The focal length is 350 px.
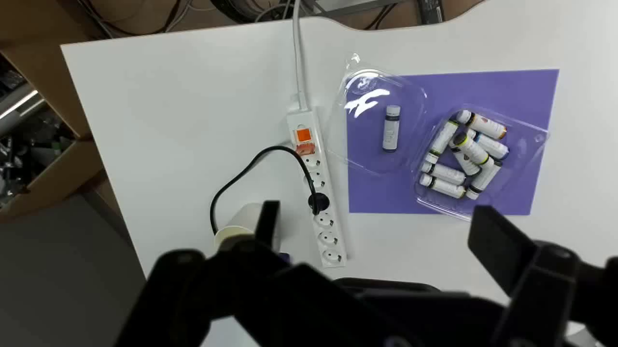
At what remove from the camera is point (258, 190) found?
0.709 m

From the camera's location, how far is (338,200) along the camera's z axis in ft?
2.279

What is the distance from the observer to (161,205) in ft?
2.481

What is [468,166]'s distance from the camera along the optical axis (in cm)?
59.6

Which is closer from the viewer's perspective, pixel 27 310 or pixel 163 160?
pixel 163 160

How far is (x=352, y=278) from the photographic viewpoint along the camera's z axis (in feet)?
2.528

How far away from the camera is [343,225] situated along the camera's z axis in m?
0.719

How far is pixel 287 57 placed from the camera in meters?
0.586

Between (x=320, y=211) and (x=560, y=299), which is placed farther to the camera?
(x=320, y=211)

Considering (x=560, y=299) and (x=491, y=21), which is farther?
(x=491, y=21)

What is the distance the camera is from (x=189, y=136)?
67.4 cm

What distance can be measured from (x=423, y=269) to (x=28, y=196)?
5.185ft

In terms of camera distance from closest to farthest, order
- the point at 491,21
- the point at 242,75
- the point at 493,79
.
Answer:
the point at 491,21
the point at 493,79
the point at 242,75

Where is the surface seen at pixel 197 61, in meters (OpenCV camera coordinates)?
(-0.197, -0.196, 0.611)

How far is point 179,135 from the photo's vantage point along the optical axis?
67.6cm

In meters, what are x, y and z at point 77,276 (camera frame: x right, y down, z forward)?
(-1.097, 0.475, 1.656)

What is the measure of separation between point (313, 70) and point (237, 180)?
263mm

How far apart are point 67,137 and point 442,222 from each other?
1.432 meters

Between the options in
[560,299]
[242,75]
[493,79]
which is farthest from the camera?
[242,75]

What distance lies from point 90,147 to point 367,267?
1.255 m

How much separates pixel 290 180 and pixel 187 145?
20.9 cm

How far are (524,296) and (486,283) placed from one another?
0.740 metres

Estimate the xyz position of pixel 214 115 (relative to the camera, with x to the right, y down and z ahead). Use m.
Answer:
(-0.178, -0.109, 0.649)
